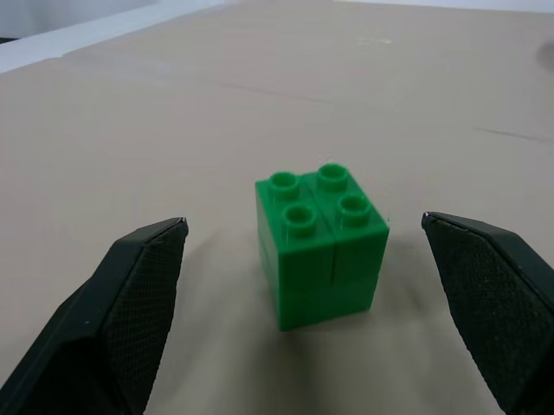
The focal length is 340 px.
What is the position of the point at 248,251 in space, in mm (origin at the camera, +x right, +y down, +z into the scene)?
(-12, 17, 138)

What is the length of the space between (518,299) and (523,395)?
0.056 ft

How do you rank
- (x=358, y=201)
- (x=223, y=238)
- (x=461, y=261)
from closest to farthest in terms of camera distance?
(x=461, y=261)
(x=358, y=201)
(x=223, y=238)

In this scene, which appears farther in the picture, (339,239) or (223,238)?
(223,238)

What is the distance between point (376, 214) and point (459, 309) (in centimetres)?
3.3

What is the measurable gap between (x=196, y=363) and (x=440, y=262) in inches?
3.01

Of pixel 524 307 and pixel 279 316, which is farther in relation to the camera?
pixel 279 316

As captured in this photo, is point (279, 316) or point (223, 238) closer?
point (279, 316)

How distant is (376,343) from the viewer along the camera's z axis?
0.109 m

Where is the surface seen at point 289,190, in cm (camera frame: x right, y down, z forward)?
(0.4, -0.6, 10.6)

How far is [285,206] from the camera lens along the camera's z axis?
10.6cm

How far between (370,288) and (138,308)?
7.1 cm

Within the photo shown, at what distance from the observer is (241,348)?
0.353ft

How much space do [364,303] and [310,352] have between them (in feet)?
0.078

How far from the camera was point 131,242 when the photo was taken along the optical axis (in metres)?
0.074

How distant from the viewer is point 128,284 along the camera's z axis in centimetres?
6.3

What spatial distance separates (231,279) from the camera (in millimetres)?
128

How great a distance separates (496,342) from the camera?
6.8cm

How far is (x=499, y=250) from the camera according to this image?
0.226 feet

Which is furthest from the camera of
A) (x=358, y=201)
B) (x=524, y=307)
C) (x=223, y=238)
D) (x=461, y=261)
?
(x=223, y=238)

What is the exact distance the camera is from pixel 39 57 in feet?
1.234

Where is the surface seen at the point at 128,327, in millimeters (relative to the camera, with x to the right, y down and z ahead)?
(-27, 22, 62)

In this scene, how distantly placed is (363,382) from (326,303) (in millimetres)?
25
